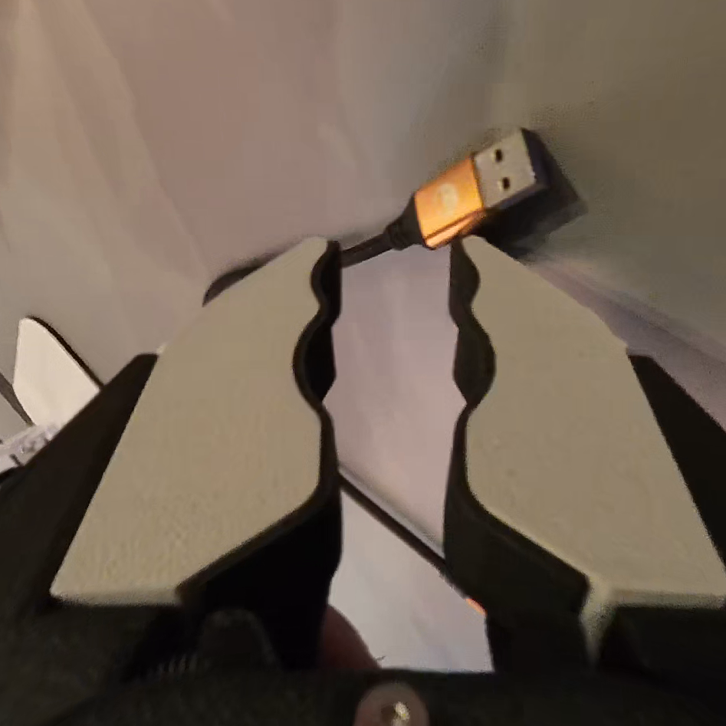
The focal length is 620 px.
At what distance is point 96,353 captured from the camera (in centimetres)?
33.7

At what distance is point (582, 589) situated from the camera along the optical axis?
0.065 metres

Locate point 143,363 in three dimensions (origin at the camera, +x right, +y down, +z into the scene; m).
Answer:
(-0.032, -0.001, 0.094)

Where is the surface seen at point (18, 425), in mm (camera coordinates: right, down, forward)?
(-290, 46, 551)

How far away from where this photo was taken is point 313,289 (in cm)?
10.9

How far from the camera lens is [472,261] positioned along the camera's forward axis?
0.113 m

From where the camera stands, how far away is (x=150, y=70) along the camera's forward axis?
17.5 centimetres

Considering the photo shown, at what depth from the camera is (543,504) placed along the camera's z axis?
72mm

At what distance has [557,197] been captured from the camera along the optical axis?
0.120 metres

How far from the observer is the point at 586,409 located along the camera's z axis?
8.3 centimetres

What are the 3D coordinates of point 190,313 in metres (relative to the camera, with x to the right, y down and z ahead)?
(-0.067, -0.022, 0.246)

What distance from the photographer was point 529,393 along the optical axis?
0.086 m
